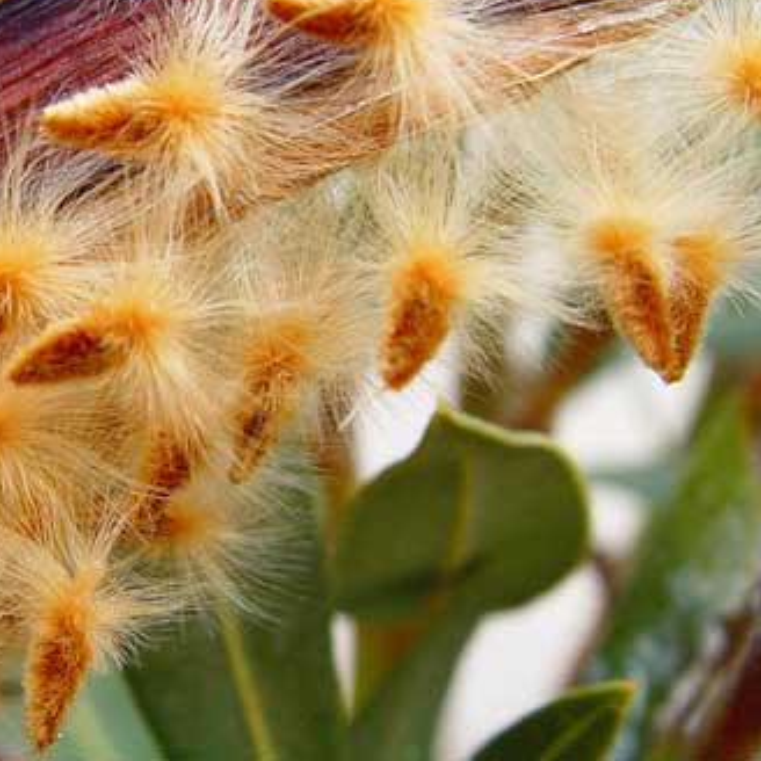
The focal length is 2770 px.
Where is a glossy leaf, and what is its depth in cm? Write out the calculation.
Location: (462, 523)
Edges: (337, 567), (581, 481)
Apparent size = √((581 − 337)² + (567 − 481)²) = 259 px
Physical size ≈ 1.8 cm
Depth = focal length × physical size ÷ apparent size = 2770 × 1.8 ÷ 259 = 19.3 cm
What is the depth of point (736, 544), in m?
0.22
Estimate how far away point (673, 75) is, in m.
0.16
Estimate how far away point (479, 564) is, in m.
0.20
